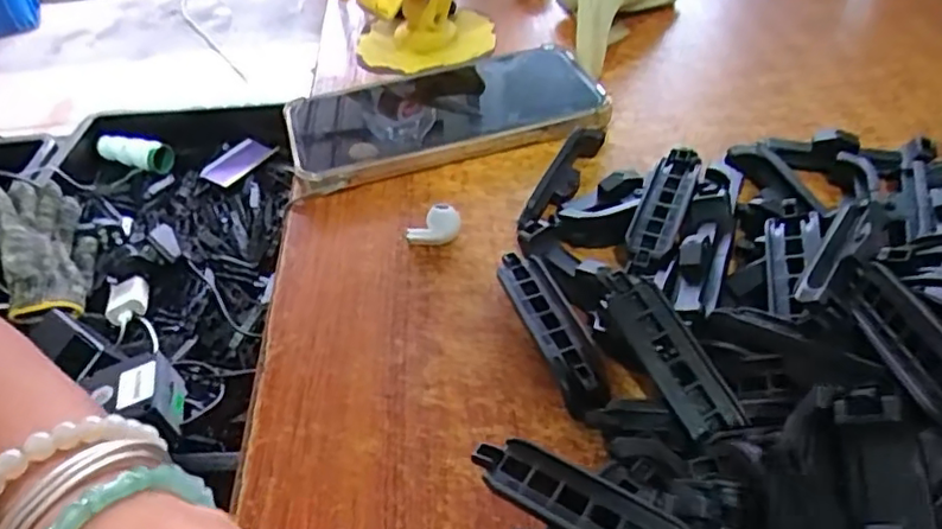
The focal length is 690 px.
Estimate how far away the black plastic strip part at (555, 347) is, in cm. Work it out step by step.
Endpoints: (512, 252), (595, 410)
Physical span ~ 6.7 cm
Apparent span = sqrt((595 - 512)**2 + (410 - 252)**2) = 178 px
Distance = focal length * physical span / apparent span = 690 * 6.7 / 178 = 26.0 cm
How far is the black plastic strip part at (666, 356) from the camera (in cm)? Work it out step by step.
Endpoints: (612, 271), (722, 430)
Physical span ~ 6.3 cm
Apparent span = sqrt((722 - 612)**2 + (430 - 271)**2) = 193 px
Distance = focal length * physical span / apparent span = 690 * 6.3 / 193 = 22.5 cm
